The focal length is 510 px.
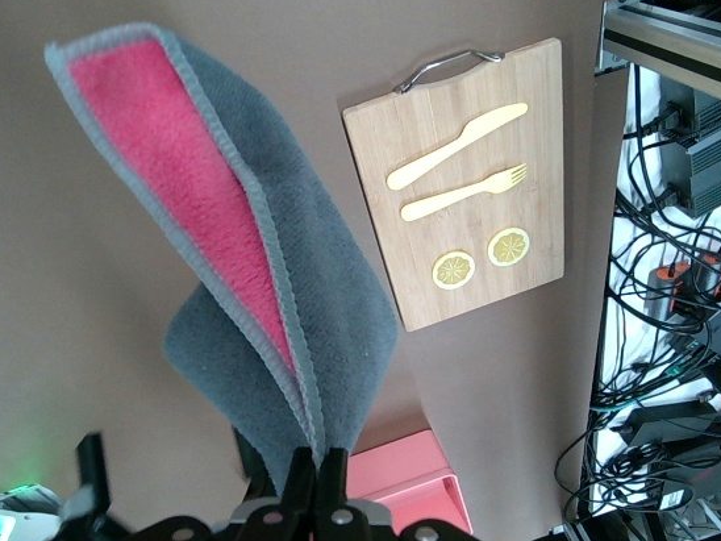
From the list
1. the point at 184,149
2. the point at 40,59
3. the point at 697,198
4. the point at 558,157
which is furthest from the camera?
the point at 697,198

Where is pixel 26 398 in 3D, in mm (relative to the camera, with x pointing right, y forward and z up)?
(-452, 672, -173)

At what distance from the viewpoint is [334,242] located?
0.186 meters

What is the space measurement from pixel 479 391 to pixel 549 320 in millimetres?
175

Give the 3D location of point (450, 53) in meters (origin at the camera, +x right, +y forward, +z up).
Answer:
(0.093, 0.532, 0.224)

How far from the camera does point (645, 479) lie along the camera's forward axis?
1200mm

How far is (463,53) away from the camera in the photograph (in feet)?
1.755

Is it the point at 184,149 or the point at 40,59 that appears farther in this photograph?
the point at 40,59

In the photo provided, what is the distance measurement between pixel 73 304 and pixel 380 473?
1.826ft

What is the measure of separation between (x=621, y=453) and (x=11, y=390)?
120.3 cm

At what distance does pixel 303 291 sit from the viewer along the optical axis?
170 mm

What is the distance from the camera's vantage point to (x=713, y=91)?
439 millimetres

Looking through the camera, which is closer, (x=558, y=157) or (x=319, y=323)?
(x=319, y=323)

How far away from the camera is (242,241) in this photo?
0.546 ft

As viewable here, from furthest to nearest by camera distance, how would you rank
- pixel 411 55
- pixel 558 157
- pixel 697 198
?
pixel 697 198
pixel 558 157
pixel 411 55

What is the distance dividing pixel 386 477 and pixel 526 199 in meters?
0.515

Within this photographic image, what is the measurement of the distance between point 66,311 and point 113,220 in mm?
145

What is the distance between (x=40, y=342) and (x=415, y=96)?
1.779ft

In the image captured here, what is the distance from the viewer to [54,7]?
0.435 metres

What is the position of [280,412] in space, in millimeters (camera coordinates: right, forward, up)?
(-28, 177, -50)

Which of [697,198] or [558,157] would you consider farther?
[697,198]

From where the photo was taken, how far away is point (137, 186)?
16.0cm

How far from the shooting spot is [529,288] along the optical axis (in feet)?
2.485
